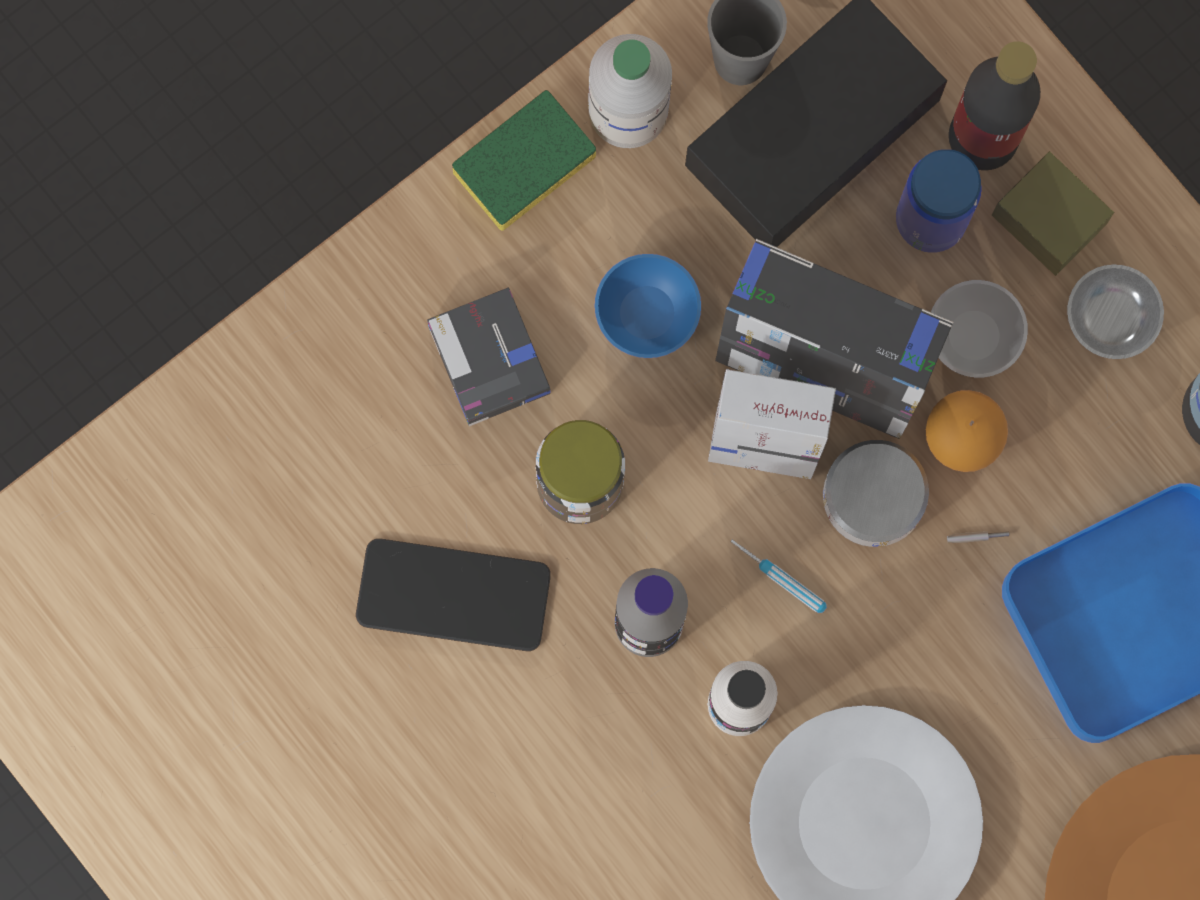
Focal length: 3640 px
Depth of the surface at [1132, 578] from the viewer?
It's roughly 3.00 m from the lens.

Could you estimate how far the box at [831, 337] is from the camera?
2.82 m.

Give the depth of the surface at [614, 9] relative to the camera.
Maybe 3.89 m.

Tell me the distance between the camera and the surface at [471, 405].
2.99 m from the camera.

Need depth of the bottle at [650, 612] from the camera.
Maybe 2.81 m.

